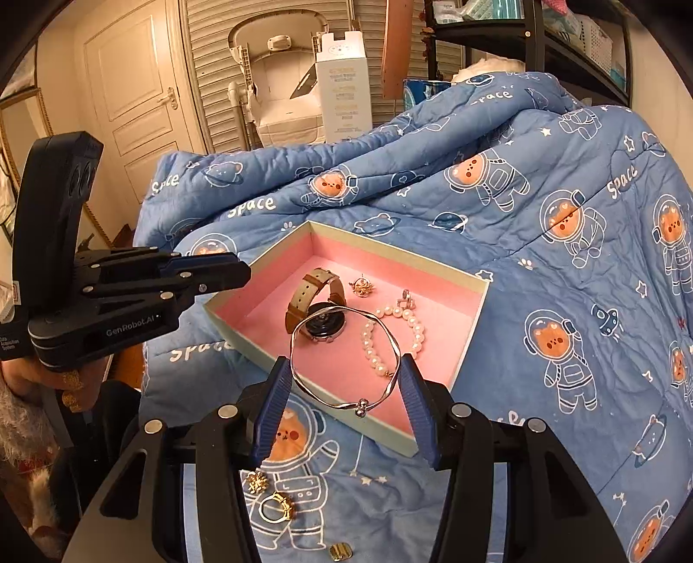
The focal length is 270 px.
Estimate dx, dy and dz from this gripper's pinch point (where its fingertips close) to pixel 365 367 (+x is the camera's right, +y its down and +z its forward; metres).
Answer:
(0.015, 0.025, 0.085)

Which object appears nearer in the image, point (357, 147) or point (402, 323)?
point (402, 323)

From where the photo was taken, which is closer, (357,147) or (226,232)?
(226,232)

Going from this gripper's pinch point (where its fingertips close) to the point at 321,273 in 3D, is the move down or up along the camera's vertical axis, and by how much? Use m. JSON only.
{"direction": "up", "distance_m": 0.051}

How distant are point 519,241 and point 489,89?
0.266 meters

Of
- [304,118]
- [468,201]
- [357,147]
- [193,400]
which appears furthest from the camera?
[304,118]

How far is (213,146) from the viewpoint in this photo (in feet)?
3.918

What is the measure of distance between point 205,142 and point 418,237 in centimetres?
143.6

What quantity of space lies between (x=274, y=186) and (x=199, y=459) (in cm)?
37.7

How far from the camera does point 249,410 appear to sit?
7.9 cm

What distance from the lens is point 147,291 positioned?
10.8cm

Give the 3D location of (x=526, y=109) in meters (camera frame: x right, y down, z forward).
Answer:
(0.283, -0.287, 0.269)

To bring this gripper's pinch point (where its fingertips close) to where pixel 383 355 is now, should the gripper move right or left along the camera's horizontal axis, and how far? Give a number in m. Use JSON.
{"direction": "right", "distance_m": 0.031}

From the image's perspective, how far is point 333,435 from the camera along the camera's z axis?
0.564ft

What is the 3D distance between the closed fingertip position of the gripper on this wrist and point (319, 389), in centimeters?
3.5

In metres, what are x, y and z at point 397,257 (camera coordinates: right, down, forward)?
(0.049, -0.033, 0.249)

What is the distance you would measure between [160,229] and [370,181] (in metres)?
0.321

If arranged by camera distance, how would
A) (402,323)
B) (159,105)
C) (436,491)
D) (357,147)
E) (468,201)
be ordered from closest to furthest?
(436,491) → (402,323) → (468,201) → (357,147) → (159,105)

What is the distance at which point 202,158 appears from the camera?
34.4 centimetres

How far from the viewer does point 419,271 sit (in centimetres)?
24.4

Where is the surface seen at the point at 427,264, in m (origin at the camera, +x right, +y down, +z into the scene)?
(0.074, -0.025, 0.233)

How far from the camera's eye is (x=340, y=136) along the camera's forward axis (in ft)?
1.818

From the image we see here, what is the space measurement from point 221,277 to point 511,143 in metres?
0.353

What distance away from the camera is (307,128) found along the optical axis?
3.433 feet

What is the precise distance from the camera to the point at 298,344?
23.3cm

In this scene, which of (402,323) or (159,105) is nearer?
(402,323)

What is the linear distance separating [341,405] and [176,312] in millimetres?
104
